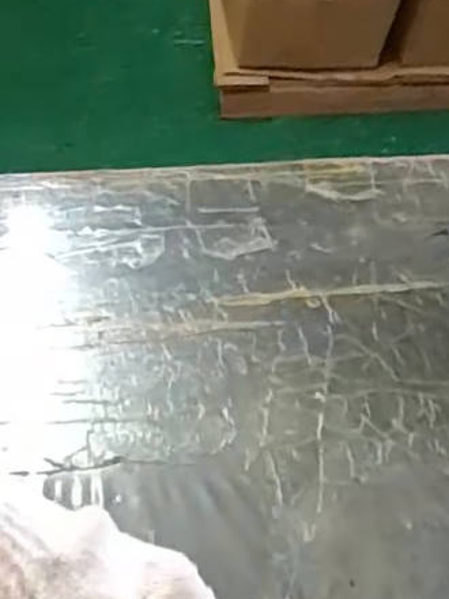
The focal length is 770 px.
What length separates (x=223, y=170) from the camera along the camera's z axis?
0.626 m

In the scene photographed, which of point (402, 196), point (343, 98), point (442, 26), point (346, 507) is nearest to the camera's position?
point (346, 507)

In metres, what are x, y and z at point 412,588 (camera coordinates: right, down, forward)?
(0.117, 0.180, 0.499)

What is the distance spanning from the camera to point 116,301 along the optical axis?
0.567 metres

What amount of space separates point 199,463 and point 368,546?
11.8 centimetres

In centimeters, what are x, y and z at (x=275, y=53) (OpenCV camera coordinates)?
(10.0, -48.3, 147.9)

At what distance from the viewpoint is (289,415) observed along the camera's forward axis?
0.535 meters

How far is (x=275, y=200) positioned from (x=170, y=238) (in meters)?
0.091

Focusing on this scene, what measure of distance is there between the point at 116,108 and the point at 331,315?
4.313 feet

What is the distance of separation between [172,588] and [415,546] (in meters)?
0.263

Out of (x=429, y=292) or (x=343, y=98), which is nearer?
(x=429, y=292)

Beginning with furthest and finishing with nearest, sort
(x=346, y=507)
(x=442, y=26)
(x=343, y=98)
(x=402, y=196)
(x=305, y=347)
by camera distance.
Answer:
(x=343, y=98) > (x=442, y=26) > (x=402, y=196) > (x=305, y=347) > (x=346, y=507)

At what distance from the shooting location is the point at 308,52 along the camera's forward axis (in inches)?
57.90

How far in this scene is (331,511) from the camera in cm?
50.6

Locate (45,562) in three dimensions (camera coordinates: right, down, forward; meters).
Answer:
(-0.061, 0.089, 0.265)

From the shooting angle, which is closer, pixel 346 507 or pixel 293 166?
pixel 346 507

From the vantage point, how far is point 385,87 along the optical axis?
1547 mm

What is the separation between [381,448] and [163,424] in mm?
147

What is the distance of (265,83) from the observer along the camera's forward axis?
5.020ft

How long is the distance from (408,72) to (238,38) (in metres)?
0.346

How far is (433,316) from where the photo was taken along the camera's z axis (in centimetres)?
58.0

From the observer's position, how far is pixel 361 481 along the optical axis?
1.694 feet
